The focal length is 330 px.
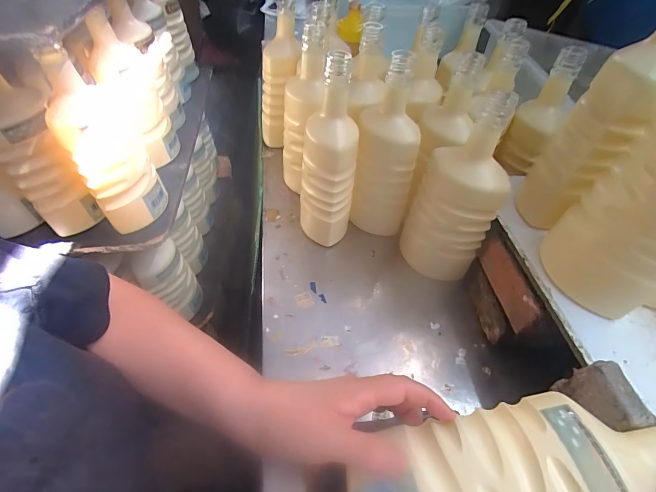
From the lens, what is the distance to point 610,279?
30.1 cm

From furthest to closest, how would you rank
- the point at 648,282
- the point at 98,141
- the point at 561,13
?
1. the point at 561,13
2. the point at 98,141
3. the point at 648,282

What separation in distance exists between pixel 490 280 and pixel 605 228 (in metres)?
0.140

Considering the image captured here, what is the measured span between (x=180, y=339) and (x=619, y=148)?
443 millimetres

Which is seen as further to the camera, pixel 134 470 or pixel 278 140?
pixel 278 140

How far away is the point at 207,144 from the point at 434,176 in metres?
0.653

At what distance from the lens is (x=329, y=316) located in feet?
1.462

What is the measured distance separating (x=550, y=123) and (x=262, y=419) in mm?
516

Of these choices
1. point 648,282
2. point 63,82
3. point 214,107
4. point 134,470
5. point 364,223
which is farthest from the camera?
point 214,107

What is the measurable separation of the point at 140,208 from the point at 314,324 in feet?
0.983

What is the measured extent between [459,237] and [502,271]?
0.210 feet

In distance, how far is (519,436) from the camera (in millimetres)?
234

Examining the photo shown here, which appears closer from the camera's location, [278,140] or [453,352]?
[453,352]

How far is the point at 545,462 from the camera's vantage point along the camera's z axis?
20.9 centimetres

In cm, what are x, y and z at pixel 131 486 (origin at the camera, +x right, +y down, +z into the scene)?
(-13.0, 15.9, 21.9)

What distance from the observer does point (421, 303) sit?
1.548 feet

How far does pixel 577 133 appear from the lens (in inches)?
13.74

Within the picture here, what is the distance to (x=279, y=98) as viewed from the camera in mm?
590

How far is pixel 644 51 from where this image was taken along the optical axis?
30.1 centimetres

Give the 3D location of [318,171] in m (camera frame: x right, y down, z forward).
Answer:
(-0.013, -0.097, 0.433)

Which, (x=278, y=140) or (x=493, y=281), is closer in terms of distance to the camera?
(x=493, y=281)

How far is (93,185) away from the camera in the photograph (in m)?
0.424

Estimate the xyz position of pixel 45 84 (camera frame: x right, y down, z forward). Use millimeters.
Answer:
(-375, -214, 440)
